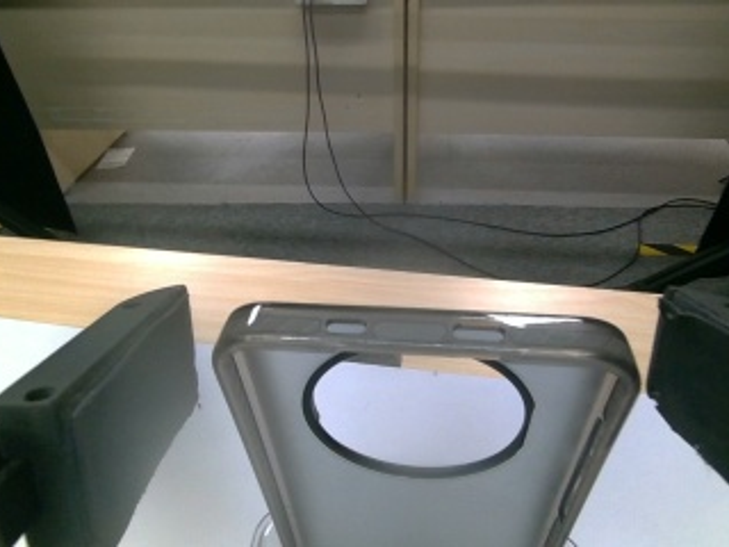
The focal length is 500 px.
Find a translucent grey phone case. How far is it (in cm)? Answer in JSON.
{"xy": [349, 497], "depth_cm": 12.8}
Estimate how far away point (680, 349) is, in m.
0.085
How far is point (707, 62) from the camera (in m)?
1.157
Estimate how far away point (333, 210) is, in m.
1.589
